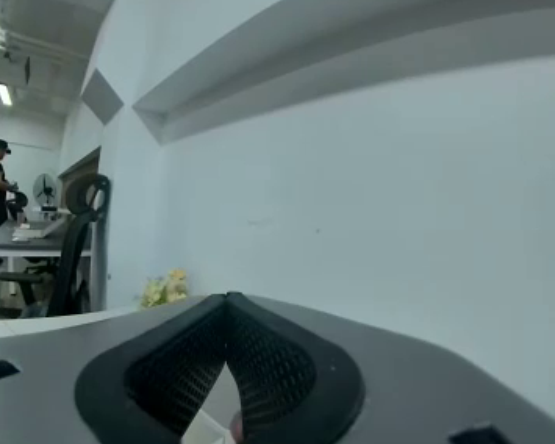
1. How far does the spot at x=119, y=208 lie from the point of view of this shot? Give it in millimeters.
799
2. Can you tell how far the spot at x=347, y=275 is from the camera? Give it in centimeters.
46.1
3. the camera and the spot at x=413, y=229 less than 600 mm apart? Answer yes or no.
Yes
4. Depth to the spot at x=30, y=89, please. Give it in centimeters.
237.9
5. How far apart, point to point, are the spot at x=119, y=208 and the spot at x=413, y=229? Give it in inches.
36.9
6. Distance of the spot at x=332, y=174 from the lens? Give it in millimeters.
473
